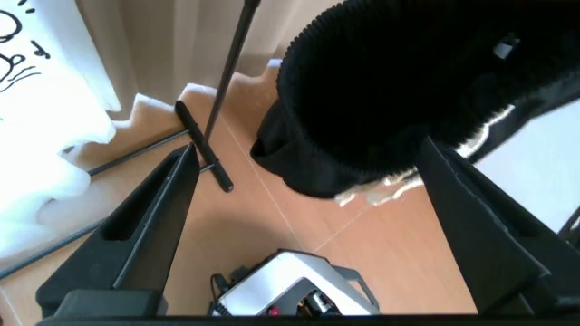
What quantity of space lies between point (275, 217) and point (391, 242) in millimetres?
583

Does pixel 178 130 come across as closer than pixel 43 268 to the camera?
No

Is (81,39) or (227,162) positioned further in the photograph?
(227,162)

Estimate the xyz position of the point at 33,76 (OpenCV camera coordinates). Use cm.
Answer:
(-37.7, -12.5, 43.0)

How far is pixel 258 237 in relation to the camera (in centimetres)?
112.9

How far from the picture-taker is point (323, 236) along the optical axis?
1.228m

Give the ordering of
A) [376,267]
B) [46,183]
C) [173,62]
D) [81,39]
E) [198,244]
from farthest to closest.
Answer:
[376,267] > [198,244] > [173,62] > [46,183] > [81,39]

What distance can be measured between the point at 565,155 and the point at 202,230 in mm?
1339

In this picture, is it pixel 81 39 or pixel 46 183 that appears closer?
pixel 81 39

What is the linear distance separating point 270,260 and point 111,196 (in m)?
0.601

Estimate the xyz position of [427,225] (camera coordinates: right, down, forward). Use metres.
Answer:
(0.692, 0.318, 1.457)

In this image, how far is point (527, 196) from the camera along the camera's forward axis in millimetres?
1219

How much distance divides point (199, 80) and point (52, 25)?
0.780 metres

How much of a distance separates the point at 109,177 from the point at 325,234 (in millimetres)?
849

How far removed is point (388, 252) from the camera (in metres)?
1.333

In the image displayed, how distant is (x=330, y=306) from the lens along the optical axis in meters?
0.935

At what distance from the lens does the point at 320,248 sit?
1205 millimetres

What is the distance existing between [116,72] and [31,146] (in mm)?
415

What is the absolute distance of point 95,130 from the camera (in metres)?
0.641

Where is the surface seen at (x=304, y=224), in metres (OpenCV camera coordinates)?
(0.069, 0.259, 1.212)

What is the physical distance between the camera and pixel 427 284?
1358 mm

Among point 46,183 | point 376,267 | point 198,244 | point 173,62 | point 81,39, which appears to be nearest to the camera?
point 81,39

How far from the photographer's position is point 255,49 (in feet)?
3.547
